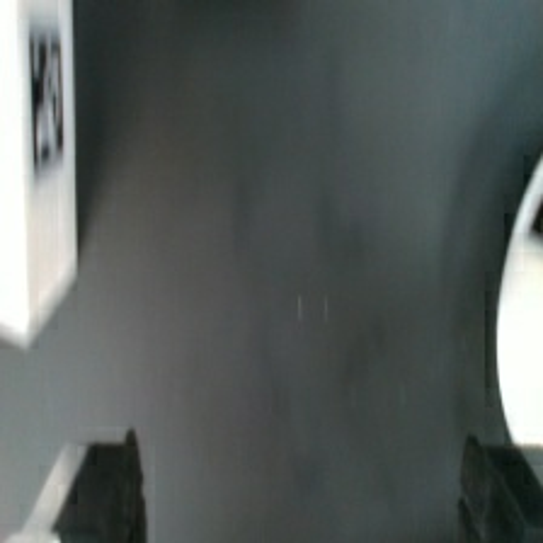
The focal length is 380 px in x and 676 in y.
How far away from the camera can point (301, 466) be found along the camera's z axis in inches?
6.14

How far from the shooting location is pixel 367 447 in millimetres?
159

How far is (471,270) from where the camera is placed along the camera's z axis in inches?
5.98

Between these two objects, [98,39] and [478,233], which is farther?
[478,233]

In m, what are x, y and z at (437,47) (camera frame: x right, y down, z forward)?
(0.057, -0.044, 0.136)

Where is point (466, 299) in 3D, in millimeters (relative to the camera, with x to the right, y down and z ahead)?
(76, 7, 154)

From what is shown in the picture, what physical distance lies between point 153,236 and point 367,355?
3.35 inches

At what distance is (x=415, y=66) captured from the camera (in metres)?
0.136

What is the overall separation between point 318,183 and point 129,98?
0.067 meters

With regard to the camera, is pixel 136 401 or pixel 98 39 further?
pixel 136 401

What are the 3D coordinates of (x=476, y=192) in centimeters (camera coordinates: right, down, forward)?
(7.7, -1.6, 14.7)

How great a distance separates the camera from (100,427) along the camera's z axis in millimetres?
144

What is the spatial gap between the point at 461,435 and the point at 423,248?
0.052m

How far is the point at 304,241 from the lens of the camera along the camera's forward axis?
0.465 ft

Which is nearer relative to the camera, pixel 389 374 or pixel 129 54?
pixel 129 54

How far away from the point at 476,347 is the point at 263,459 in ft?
0.298

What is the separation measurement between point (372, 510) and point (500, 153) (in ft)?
0.312

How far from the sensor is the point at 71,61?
12.4 centimetres

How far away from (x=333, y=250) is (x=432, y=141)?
0.043 meters

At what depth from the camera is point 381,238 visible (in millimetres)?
145

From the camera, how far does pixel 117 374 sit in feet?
0.465
